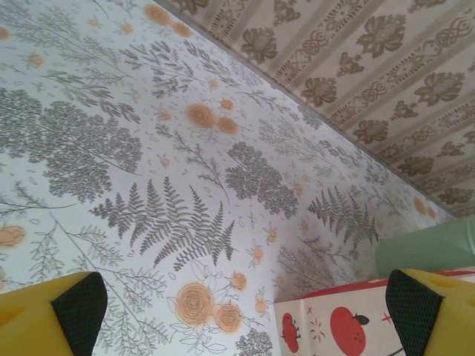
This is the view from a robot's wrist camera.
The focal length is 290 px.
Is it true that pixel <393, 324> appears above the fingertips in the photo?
No
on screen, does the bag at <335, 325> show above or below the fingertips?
Below
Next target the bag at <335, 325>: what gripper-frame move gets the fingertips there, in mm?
Right 82 millimetres, down 157 millimetres and forward 103 millimetres
